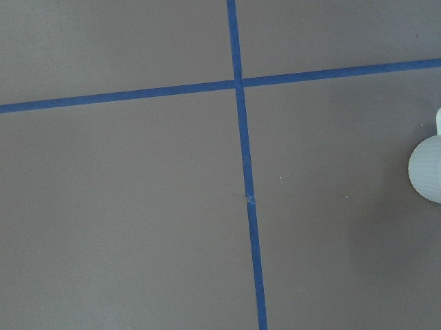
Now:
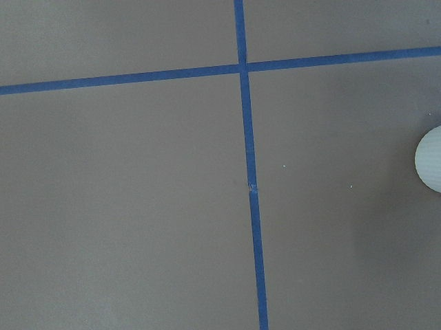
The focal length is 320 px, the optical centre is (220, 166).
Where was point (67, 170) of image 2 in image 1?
[69, 185]
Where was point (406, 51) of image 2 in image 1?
[397, 65]
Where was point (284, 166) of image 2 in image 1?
[281, 177]
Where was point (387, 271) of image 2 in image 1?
[384, 280]
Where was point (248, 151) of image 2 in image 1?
[245, 164]
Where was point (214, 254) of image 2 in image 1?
[214, 264]
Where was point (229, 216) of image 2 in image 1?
[227, 227]
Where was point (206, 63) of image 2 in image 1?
[203, 79]
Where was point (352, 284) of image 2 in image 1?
[350, 293]
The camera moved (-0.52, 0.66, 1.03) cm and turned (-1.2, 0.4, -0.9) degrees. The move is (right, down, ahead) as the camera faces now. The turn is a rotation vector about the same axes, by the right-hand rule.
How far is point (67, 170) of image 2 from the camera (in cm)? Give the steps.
In image 1: (69, 185)
Lens distortion: small
Without the rotation = (69, 185) rotated by (1.2, -0.4, 0.9) degrees = (66, 176)
Parallax in y = 176 − 170 = 6 px, too small to triangulate
Depth by eye ≈ 37.0 cm
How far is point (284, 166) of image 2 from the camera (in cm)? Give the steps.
In image 1: (281, 177)
Lens distortion: small
Without the rotation = (281, 177) rotated by (1.2, -0.4, 0.9) degrees = (279, 171)
Parallax in x = 279 − 284 = -5 px, too small to triangulate
Depth by eye ≈ 36.3 cm
